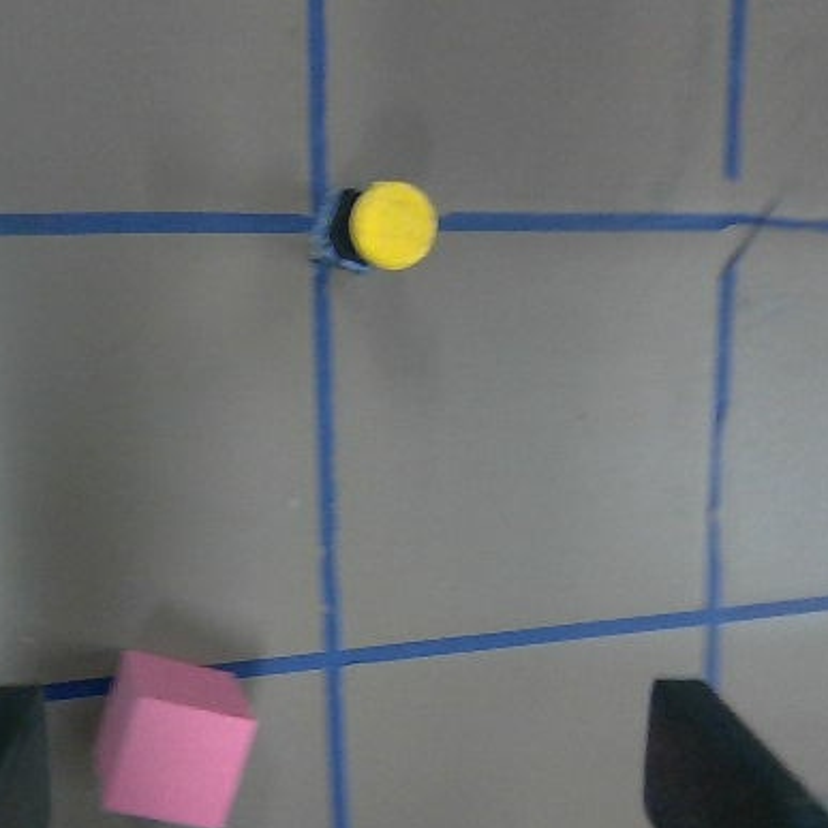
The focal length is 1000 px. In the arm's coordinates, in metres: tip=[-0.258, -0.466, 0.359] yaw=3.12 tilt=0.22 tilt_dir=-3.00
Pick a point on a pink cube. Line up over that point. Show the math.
Pink cube: at (178, 728)
Spot straight below the gripper: (159, 417)
Gap right in the picture ≈ -0.001 m
Gap up in the picture ≈ -0.141 m
Picture right, in the arm's axes = (cos(yaw), sin(yaw)) = (cos(3.12), sin(3.12)) = (-1.000, 0.022)
Picture up, in the arm's axes = (-sin(yaw), cos(yaw)) = (-0.022, -1.000)
Move = gap right · picture right + gap up · picture up = -0.001 · (-1.000, 0.022) + (-0.141) · (-0.022, -1.000) = (0.004, 0.141) m
Target = tip + move = (-0.258, -0.466) + (0.004, 0.141) = (-0.254, -0.325) m
Length of the move = √(0.004² + 0.141²) = 0.141 m
Lined up before moving (within 0.02 m)? 0.141 ≥ 0.02, so no
